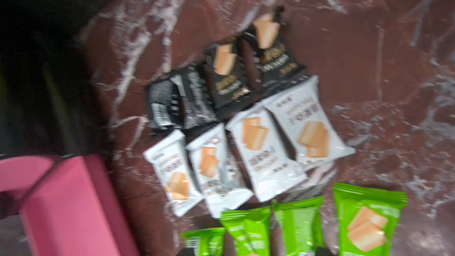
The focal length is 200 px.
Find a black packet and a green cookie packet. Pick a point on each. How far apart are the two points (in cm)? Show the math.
Black packet: at (284, 73), depth ~ 18.3 cm
Green cookie packet: at (247, 224), depth ~ 19.6 cm
Offset in the image plane ~ 14.1 cm
Depth offset = 19.6 - 18.3 = 1.3 cm
Distance = sqrt(offset in the image plane**2 + depth offset**2) = sqrt(14.1**2 + 1.3**2) = 14.2 cm
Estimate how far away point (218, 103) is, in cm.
21.6
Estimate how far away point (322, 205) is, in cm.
19.1
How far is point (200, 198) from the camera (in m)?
0.233
